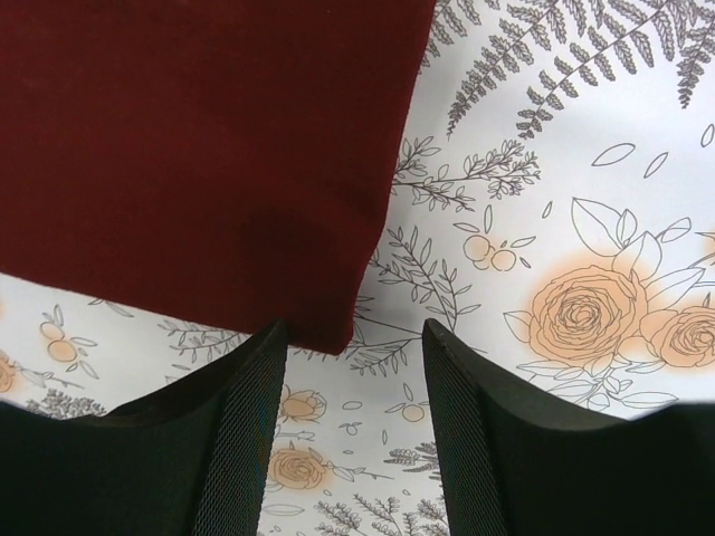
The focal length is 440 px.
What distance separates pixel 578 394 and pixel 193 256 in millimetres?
156

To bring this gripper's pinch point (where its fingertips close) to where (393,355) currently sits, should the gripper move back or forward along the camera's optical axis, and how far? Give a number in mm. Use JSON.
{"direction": "forward", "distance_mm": 22}

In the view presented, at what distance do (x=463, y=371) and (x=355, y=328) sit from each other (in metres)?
0.074

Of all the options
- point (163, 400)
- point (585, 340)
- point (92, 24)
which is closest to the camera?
point (163, 400)

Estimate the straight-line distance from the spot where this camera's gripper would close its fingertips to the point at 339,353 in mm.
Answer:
27

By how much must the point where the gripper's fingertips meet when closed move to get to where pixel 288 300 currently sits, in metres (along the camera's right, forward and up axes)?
(-0.024, 0.013, 0.009)

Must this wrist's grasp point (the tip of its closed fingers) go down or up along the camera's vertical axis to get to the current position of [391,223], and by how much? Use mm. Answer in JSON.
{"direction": "up", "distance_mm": 36}

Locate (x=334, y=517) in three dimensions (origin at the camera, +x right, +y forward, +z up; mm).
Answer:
(-12, 216, -121)

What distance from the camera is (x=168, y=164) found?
0.143 metres

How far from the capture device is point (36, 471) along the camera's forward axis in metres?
0.039

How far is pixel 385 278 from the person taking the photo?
0.157m

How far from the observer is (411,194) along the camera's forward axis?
0.471ft

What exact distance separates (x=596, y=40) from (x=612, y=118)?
0.023m

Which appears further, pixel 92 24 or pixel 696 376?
pixel 696 376

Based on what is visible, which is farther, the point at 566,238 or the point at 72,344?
the point at 72,344

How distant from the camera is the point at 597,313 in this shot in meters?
0.156

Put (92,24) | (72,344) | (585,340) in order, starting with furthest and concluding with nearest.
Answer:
(72,344) > (585,340) > (92,24)

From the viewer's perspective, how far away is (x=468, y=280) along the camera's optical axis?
0.155 metres

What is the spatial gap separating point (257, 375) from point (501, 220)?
9.2cm

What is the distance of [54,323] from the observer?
0.585ft

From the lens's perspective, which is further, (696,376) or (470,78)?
(696,376)

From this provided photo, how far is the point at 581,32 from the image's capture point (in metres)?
0.120

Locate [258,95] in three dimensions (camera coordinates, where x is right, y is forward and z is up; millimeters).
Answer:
(-30, 132, 54)

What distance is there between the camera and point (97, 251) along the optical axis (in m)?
0.158

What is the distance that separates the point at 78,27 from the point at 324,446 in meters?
0.177

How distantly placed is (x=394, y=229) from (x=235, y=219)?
0.179 ft

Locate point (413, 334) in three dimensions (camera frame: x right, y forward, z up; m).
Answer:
(0.021, 0.166, -0.023)
